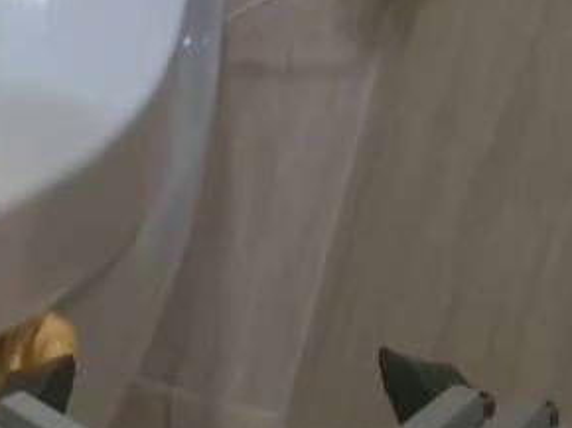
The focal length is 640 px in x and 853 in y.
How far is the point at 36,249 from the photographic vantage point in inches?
9.49

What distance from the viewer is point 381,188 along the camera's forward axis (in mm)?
794

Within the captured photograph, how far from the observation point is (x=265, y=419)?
954 millimetres

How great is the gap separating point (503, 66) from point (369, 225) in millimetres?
261

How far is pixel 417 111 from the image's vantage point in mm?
739

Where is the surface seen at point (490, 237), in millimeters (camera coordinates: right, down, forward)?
(172, 14, 565)

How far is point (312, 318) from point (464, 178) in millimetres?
358

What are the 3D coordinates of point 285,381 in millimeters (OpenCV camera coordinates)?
(-4, 184, 947)

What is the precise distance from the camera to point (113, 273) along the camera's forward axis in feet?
1.037

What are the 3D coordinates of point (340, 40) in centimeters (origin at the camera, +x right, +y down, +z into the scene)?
(7.0, -17.4, 84.9)

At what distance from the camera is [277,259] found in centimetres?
91.0

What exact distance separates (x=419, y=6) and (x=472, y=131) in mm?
199

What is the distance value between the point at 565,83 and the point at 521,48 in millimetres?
71

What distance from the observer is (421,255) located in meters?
0.678

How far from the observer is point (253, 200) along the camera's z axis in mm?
888

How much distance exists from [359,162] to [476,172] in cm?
28.0

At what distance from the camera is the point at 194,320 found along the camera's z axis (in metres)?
0.910

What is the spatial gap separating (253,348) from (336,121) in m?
0.273
